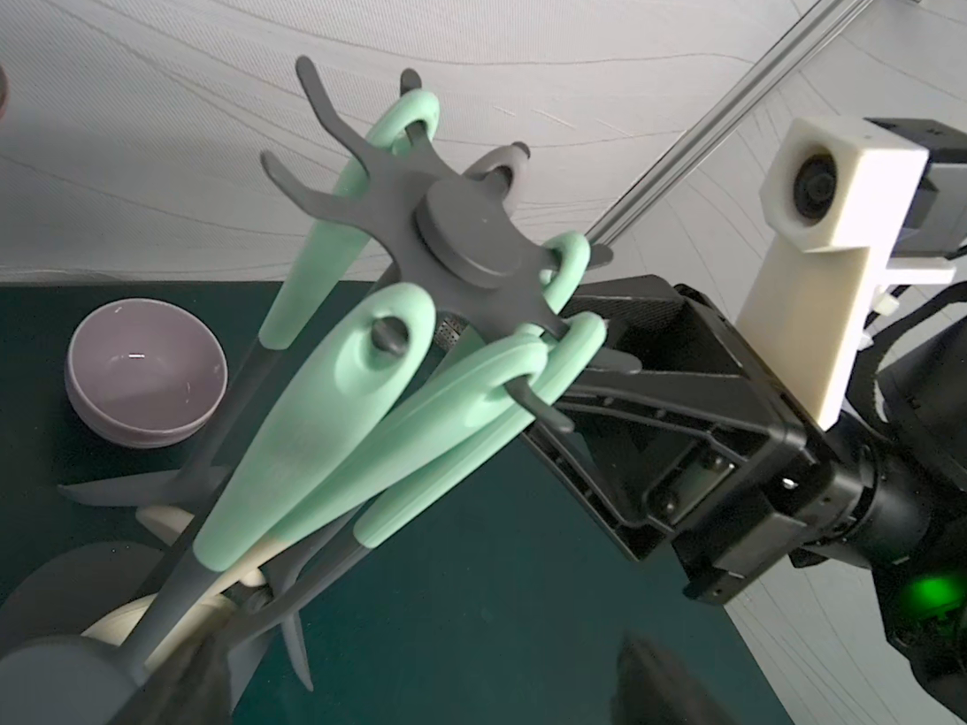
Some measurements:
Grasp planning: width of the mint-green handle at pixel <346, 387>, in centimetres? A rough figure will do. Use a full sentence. Side to side, the width of the mint-green handle at pixel <346, 387> is about 2 cm.
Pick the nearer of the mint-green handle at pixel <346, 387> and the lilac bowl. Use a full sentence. Between the mint-green handle at pixel <346, 387> and the lilac bowl, the lens is nearest to the mint-green handle.
